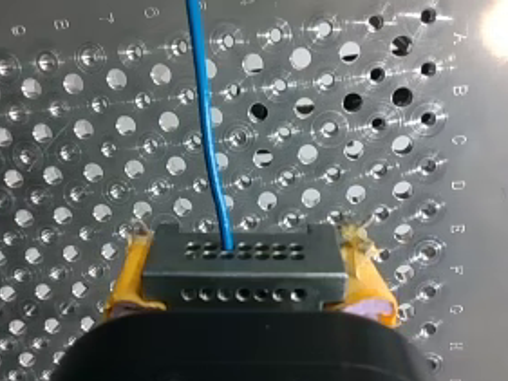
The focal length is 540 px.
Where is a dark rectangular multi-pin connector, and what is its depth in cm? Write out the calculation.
Pixel: (282, 269)
Opposite edges: (145, 268), (344, 268)
Size in pixels = 344 - 145 = 199 px
Physical size ~ 4.0 cm
Distance = focal length * physical size / size in pixels = 540 * 4.0 / 199 = 10.9 cm
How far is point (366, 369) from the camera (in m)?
0.08
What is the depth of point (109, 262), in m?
0.27
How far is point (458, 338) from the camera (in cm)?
28.5
